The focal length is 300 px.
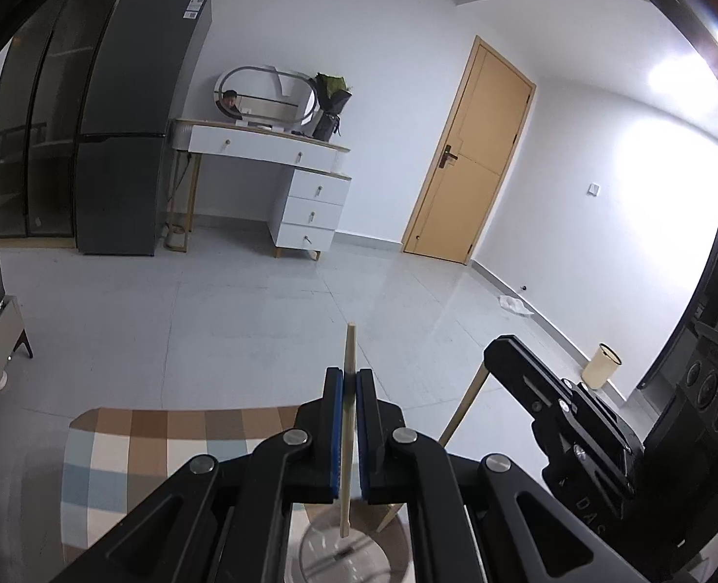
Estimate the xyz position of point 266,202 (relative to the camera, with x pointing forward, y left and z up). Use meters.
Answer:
(1.915, 0.620, 0.609)

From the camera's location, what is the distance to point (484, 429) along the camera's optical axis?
1028mm

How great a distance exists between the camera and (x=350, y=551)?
0.185 metres

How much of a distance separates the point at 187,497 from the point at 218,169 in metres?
1.990

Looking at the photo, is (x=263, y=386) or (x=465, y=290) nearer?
(x=263, y=386)

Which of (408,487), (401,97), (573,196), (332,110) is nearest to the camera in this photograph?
(408,487)

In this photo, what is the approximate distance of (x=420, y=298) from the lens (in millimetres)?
1895

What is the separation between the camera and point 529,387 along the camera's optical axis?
0.377 feet

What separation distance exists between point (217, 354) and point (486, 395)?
3.711 feet

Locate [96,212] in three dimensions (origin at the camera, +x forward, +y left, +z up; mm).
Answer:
(1000, 1262, 404)

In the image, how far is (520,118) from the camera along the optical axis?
225.8 cm

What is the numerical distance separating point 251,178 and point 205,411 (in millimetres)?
1724

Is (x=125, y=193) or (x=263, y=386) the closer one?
(x=263, y=386)

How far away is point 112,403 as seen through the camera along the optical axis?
60.1 cm

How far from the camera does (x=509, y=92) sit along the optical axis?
80.85 inches

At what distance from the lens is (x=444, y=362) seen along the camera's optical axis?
1361 millimetres

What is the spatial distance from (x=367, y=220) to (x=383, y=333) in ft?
3.888
